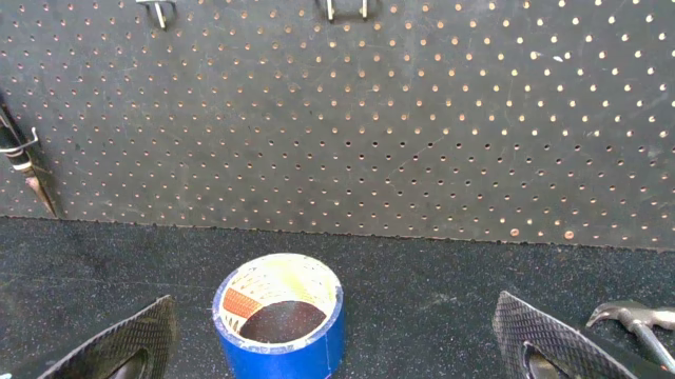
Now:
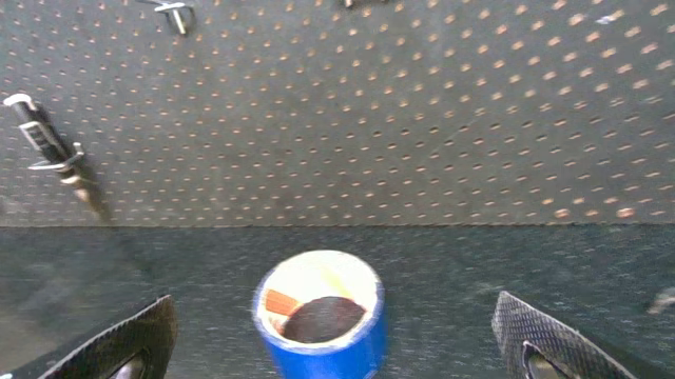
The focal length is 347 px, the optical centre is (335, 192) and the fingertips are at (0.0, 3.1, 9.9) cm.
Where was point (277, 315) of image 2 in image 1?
[237, 317]
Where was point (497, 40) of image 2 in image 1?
[464, 66]
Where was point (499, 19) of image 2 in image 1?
[467, 47]
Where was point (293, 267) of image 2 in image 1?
[257, 269]
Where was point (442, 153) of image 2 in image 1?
[409, 167]
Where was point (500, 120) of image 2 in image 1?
[463, 140]
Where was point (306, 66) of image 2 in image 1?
[284, 72]
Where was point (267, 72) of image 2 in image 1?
[245, 74]
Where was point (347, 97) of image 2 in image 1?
[322, 106]
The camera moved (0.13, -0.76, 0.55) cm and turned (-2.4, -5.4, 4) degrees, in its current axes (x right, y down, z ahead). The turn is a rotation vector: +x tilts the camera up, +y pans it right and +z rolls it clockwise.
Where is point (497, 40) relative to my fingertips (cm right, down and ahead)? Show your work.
In image 1: (464, 66)
Lens distortion: small
Corrected for the turn = (464, 66) rotated by (2.4, 5.4, -4) degrees = (495, 33)
Parallax in y = 33 - 40 = -7 px, too small to triangulate
Estimated depth: about 26.5 cm
Right of the camera: about 12.5 cm
Down from the camera: about -11.8 cm
Offset = (right, down, depth) - fingertips = (12.5, -11.8, 26.5) - (0.0, 3.1, 9.9) = (12.5, -14.9, 16.6) cm
Would closing now pinch that exact spot? no
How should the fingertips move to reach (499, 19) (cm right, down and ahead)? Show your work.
In image 1: (467, 47)
Lens distortion: small
Corrected for the turn = (467, 47) rotated by (2.4, 5.4, -4) degrees = (497, 13)
Parallax in y = 13 - 19 = -6 px, too small to triangulate
Estimated depth: about 25.8 cm
Right of the camera: about 12.3 cm
Down from the camera: about -13.1 cm
Offset = (right, down, depth) - fingertips = (12.3, -13.1, 25.8) - (0.0, 3.1, 9.9) = (12.3, -16.2, 15.9) cm
Would closing now pinch that exact spot? no
